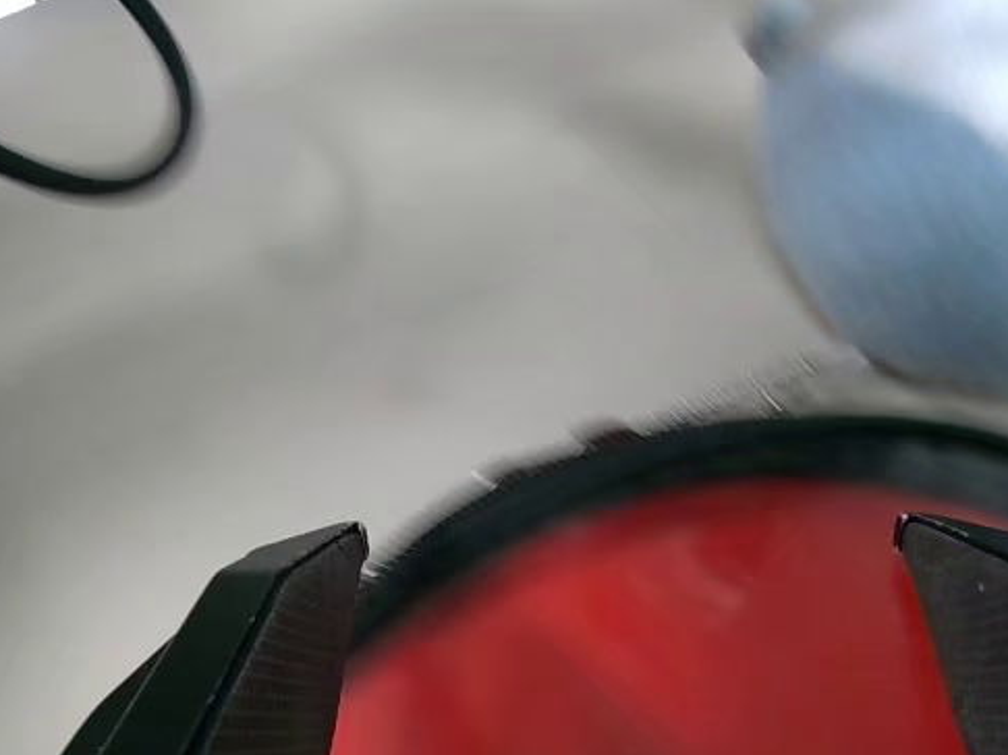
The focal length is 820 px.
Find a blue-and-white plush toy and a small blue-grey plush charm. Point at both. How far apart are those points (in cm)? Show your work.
Blue-and-white plush toy: at (990, 150), depth ≈ 13.7 cm
Small blue-grey plush charm: at (924, 237), depth ≈ 14.7 cm
Offset in the image plane ≈ 1.4 cm
Depth offset = 14.7 - 13.7 = 1.0 cm
Distance = sqrt(offset in the image plane^2 + depth offset^2) = sqrt(1.4^2 + 1.0^2) = 1.7 cm
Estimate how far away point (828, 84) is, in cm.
15.2
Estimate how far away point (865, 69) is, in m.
0.15
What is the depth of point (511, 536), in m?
0.14
